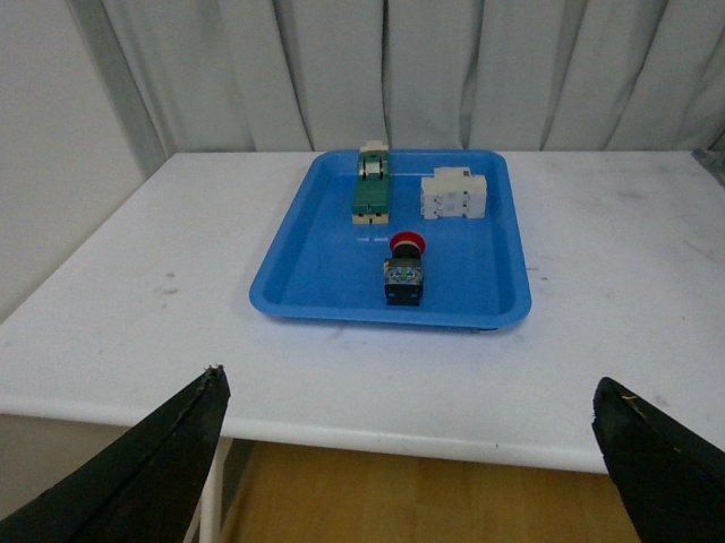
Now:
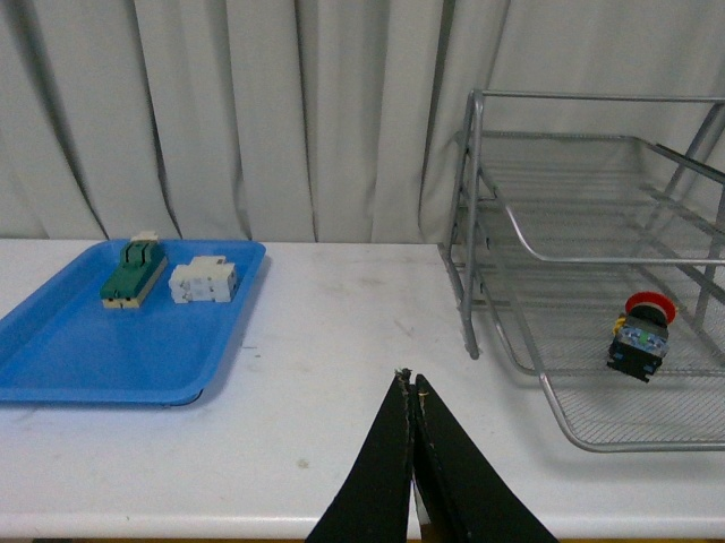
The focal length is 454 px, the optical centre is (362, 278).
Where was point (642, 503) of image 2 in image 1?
out of view
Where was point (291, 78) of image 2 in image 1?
out of view
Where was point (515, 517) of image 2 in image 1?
on the gripper
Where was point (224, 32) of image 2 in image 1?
out of view
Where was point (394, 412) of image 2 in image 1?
on the gripper
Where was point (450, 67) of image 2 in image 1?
out of view
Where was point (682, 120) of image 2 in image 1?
out of view
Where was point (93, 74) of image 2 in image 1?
out of view
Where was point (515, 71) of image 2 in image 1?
out of view
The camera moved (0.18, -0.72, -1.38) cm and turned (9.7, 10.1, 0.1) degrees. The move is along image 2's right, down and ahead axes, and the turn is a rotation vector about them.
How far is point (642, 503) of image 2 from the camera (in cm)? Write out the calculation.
Same point in image 1: out of view, so can't triangulate
Depth by eye ≈ 36.2 cm
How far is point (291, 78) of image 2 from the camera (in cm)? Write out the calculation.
Same point in image 1: out of view, so can't triangulate
Depth by eye ≈ 61.0 cm
